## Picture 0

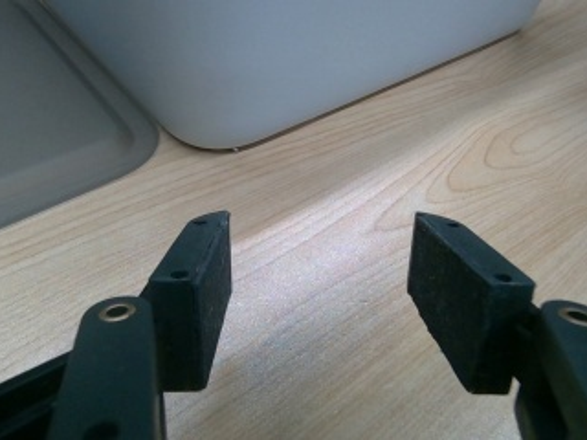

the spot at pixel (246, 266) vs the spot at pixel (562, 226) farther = the spot at pixel (562, 226)
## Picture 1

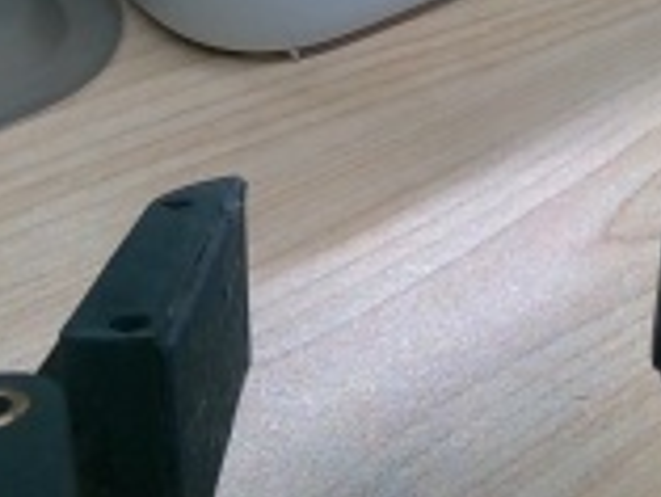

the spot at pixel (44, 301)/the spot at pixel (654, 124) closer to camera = the spot at pixel (44, 301)
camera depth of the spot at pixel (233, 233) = 9.5cm
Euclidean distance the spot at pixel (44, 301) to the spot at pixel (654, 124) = 11.9cm
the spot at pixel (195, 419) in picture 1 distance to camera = 7.9cm
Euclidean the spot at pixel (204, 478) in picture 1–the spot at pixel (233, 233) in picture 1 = 2.5cm
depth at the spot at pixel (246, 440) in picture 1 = 13.1cm
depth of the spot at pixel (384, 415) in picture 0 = 11.2cm
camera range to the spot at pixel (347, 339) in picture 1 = 14.3cm
